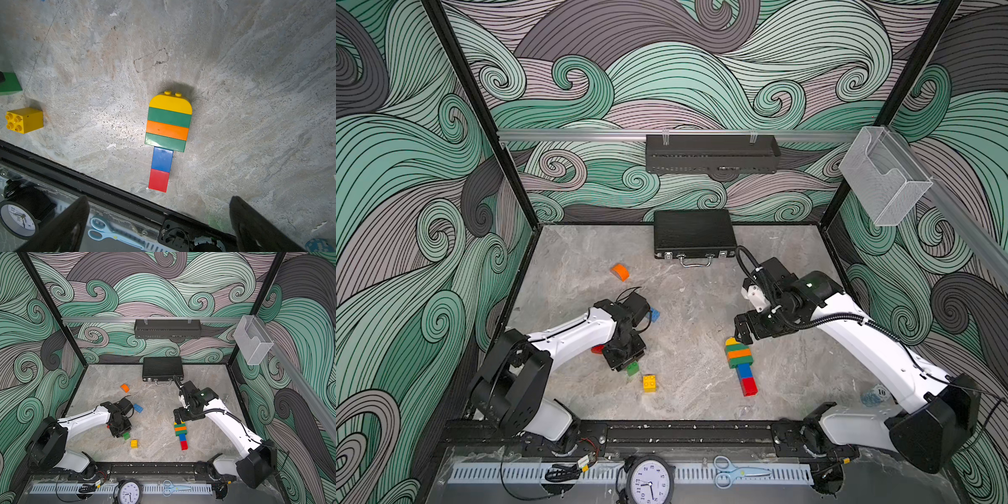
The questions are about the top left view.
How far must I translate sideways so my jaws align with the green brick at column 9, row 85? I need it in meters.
0.271 to the left
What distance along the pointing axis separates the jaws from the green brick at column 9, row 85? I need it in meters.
0.194
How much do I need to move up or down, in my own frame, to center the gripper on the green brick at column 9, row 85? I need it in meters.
0.032 up
